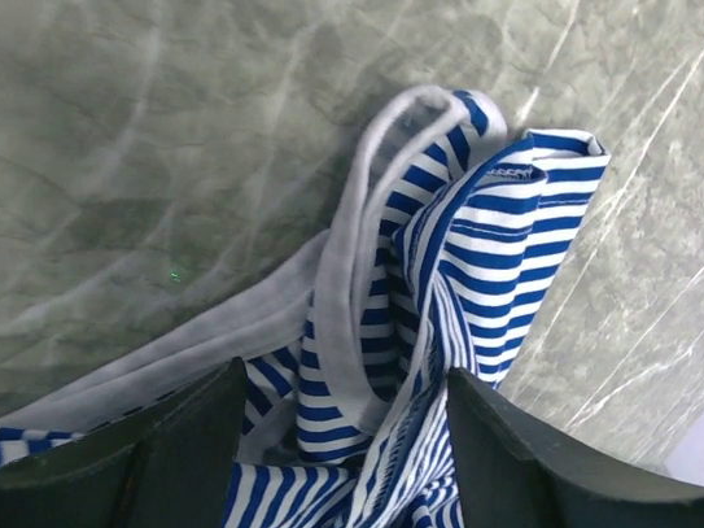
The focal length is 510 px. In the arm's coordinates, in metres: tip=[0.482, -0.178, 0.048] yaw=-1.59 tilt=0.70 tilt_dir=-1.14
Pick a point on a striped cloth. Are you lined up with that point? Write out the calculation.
Striped cloth: pixel (428, 275)
Going straight down, the gripper lands at: (329, 360)
Error right in the image ≈ 0.028 m
Error up in the image ≈ 0.026 m
Image right, in the arm's axes = (cos(yaw), sin(yaw)) = (cos(-1.59), sin(-1.59)) = (-0.019, -1.000)
Image up, in the arm's axes = (-sin(yaw), cos(yaw)) = (1.000, -0.019)
Move = error right × image right + error up × image up = 0.028 × (-0.019, -1.000) + 0.026 × (1.000, -0.019) = (0.025, -0.028) m
Target = tip + move = (0.482, -0.178) + (0.025, -0.028) = (0.507, -0.206) m
Distance to move = √(0.025² + (-0.028)²) = 0.038 m
Lined up (within 0.02 m)? 0.038 ≥ 0.02, so no
